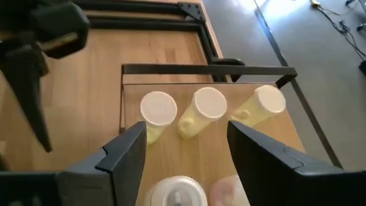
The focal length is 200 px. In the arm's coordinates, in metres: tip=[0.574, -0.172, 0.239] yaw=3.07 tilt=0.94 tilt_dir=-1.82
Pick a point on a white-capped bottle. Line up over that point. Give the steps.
White-capped bottle: pixel (176, 191)
Spot straight below the gripper: (160, 165)
Error right in the picture ≈ 0.002 m
Error up in the picture ≈ -0.028 m
Picture right, in the arm's axes = (cos(yaw), sin(yaw)) = (cos(3.07), sin(3.07)) = (-0.997, 0.072)
Picture up, in the arm's axes = (-sin(yaw), cos(yaw)) = (-0.072, -0.997)
Move = error right × picture right + error up × picture up = 0.002 × (-0.997, 0.072) + (-0.028) × (-0.072, -0.997) = (0.000, 0.028) m
Goal = tip + move = (0.574, -0.172) + (0.000, 0.028) = (0.574, -0.144) m
Length of the move = √(0.000² + 0.028²) = 0.028 m
Already lined up (within 0.02 m)? 0.028 ≥ 0.02, so no
